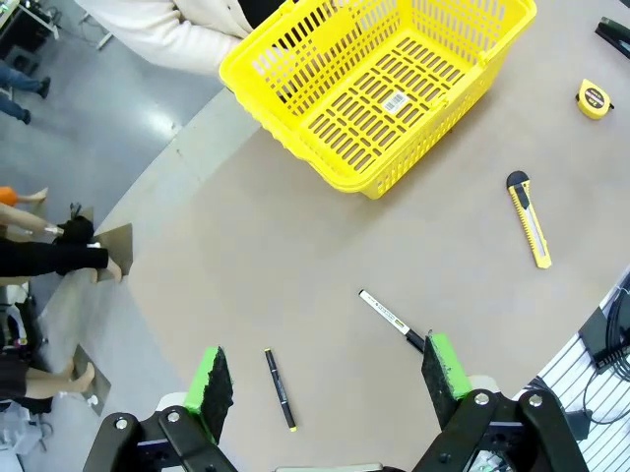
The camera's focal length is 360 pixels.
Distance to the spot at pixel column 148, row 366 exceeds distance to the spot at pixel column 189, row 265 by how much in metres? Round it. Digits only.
1.0
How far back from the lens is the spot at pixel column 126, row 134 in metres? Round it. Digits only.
2.0
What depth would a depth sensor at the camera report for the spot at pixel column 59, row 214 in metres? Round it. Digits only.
2.1
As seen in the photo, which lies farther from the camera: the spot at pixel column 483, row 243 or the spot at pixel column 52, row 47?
spot at pixel column 52, row 47
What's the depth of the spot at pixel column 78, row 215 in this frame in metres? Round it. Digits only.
1.9
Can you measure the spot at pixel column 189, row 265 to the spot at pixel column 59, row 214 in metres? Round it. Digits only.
2.2
